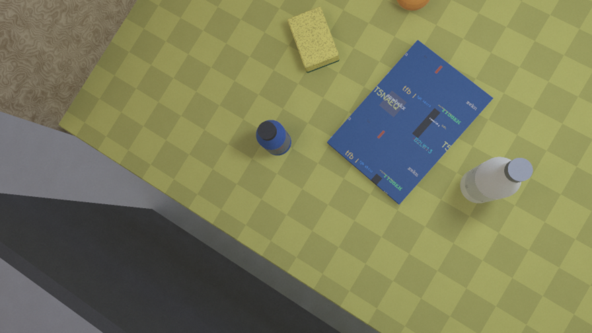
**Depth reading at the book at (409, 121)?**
Approx. 86.6 centimeters

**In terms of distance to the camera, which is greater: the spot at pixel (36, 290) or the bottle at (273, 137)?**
The spot at pixel (36, 290)

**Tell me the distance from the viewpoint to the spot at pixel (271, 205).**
Approx. 89.4 centimeters

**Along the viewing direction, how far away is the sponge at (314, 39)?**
Approx. 89.0 centimeters

